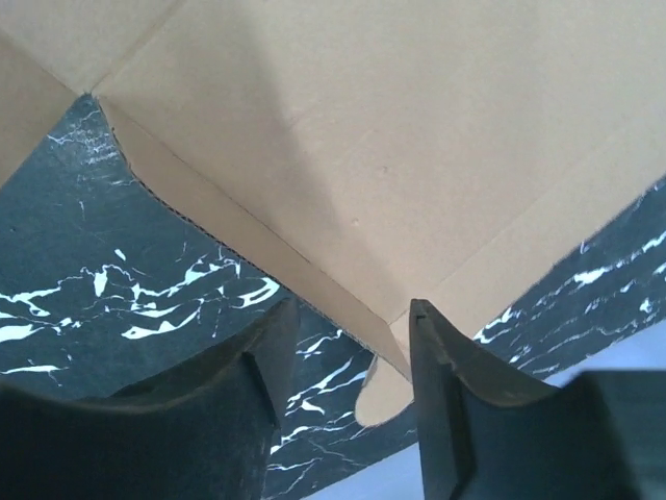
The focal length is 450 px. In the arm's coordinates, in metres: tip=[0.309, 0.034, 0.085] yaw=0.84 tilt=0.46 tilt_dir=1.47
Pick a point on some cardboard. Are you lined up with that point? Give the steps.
Cardboard: at (402, 145)
Going straight down, the gripper lands at: (295, 210)
Offset right in the image ≈ 0.052 m
Offset up in the image ≈ 0.023 m
Image right, in the arm's axes = (cos(yaw), sin(yaw)) = (cos(0.84), sin(0.84)) = (0.667, 0.745)
Image up, in the arm's axes = (-sin(yaw), cos(yaw)) = (-0.745, 0.667)
Move = offset right · image right + offset up · image up = 0.052 · (0.667, 0.745) + 0.023 · (-0.745, 0.667) = (0.018, 0.054) m
New position = tip + move = (0.309, 0.034) + (0.018, 0.054) = (0.327, 0.088) m
Length of the move = √(0.018² + 0.054²) = 0.057 m
Lined up (within 0.02 m)? 0.057 ≥ 0.02, so no
